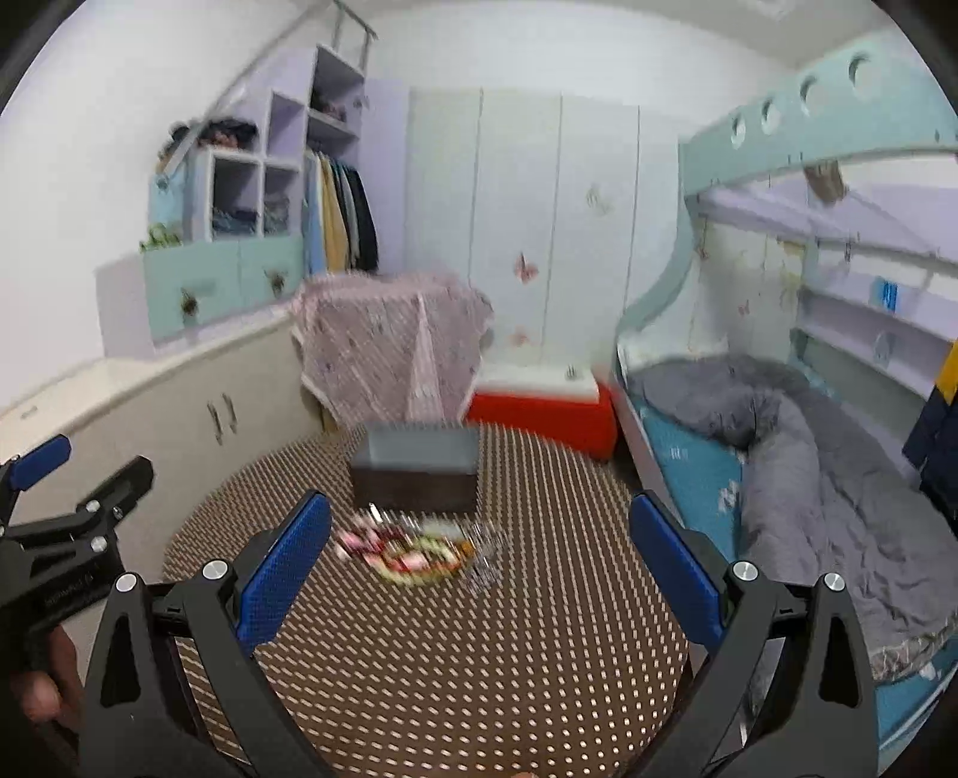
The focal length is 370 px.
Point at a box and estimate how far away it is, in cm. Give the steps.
Pixel: (415, 472)
Opposite edges: (349, 466), (478, 469)
Size in pixels = √((478 - 349)² + (469 - 466)²) = 129 px
Real size ≈ 13.7 cm
Depth = focal length · real size / size in pixels = 370 · 13.7 / 129 = 39.3 cm
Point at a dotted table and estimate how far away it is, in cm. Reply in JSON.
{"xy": [418, 669], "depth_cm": 21.9}
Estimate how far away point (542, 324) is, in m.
1.819
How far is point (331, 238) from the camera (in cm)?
131.0
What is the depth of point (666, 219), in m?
1.510
